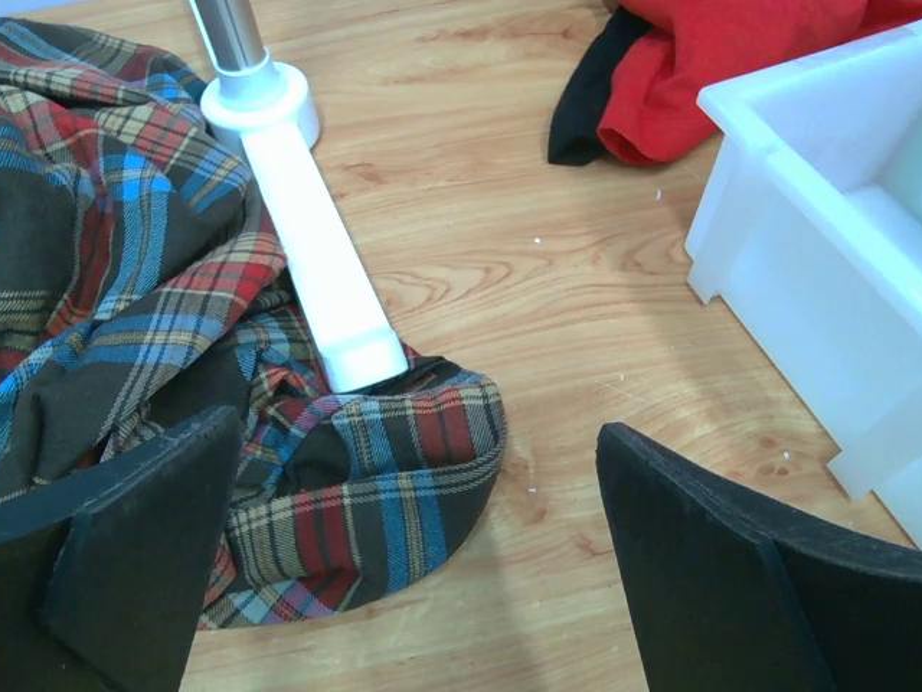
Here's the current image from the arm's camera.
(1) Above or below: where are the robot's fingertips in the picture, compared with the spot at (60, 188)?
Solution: below
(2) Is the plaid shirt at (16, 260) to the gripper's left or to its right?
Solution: left
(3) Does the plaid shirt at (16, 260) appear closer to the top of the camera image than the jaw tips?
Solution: yes
